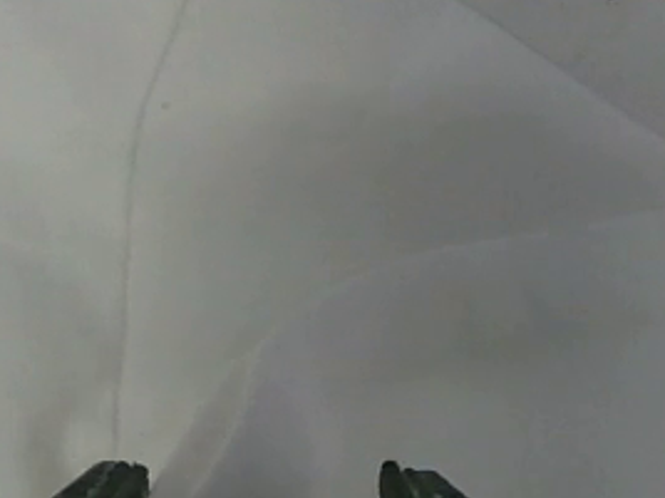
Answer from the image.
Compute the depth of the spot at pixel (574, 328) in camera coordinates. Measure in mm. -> 193
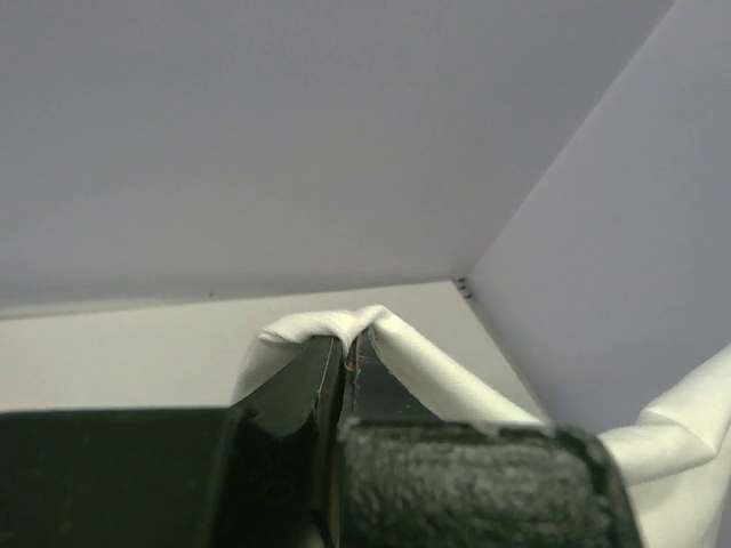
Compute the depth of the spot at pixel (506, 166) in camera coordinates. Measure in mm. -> 889
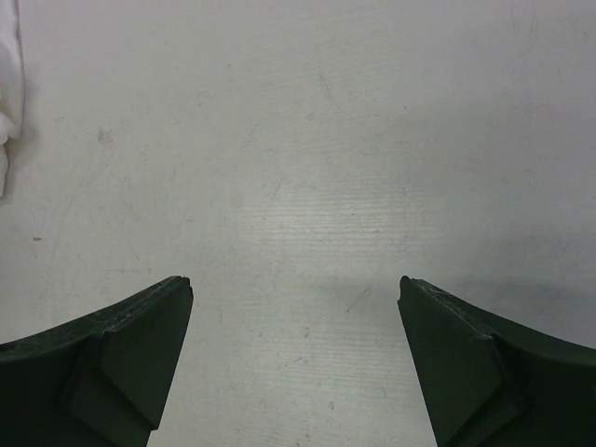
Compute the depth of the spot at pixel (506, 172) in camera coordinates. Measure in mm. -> 222
